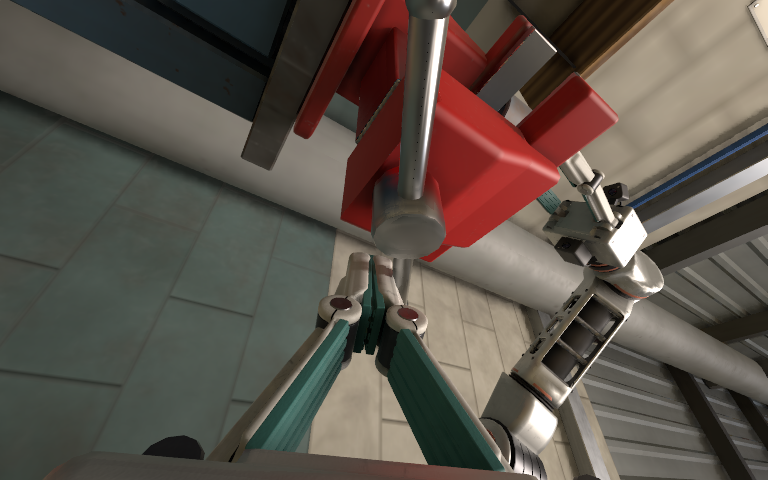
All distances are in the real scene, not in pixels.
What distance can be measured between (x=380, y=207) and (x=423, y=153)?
0.094 ft

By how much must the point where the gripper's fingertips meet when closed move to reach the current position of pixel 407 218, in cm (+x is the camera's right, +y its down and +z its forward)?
(1.8, -3.2, -5.7)

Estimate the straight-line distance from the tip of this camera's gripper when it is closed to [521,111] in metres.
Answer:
0.26

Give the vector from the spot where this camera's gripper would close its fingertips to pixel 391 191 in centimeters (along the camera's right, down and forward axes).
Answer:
(1.2, -4.3, -4.9)

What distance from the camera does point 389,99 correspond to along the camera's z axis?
0.516 ft

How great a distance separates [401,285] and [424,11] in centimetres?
11.8

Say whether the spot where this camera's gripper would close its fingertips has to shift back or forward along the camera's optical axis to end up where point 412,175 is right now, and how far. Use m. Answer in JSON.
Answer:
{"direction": "back", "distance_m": 0.064}

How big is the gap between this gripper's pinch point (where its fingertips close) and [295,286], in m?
0.82

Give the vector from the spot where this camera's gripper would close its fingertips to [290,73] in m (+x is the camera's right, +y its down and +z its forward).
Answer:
(-0.062, -0.150, 0.065)

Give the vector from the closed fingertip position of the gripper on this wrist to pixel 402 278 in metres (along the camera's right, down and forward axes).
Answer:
(0.018, -0.005, -0.014)

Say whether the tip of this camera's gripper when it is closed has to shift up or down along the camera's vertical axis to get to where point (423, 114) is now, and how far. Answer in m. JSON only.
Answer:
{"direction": "up", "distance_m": 0.061}

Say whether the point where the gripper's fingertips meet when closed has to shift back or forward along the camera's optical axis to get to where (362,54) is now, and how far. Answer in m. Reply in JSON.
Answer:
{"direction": "forward", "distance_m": 0.044}

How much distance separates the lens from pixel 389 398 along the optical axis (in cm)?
91.2

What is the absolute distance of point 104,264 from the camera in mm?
699

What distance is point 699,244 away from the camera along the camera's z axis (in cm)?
181.2

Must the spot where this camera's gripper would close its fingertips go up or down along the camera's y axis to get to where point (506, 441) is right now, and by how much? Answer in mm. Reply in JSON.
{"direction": "down", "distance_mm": 227}

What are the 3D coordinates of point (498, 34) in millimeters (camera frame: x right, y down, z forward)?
(304, -546, 827)

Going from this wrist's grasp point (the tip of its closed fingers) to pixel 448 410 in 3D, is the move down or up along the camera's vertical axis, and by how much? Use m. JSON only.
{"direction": "down", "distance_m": 0.023}

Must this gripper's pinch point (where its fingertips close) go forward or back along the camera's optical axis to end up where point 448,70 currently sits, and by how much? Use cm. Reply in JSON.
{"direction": "forward", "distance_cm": 5.2}
